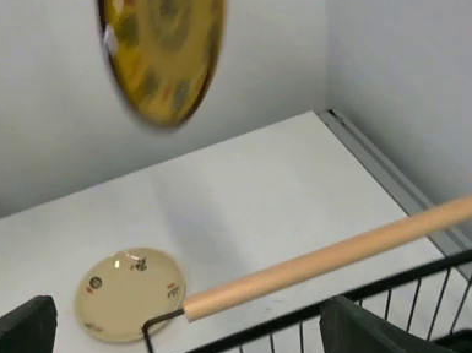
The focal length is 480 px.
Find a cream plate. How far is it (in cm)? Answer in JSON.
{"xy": [134, 286], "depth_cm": 66.5}
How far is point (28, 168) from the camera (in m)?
0.876
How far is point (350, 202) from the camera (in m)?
0.689
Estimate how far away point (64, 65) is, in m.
0.772
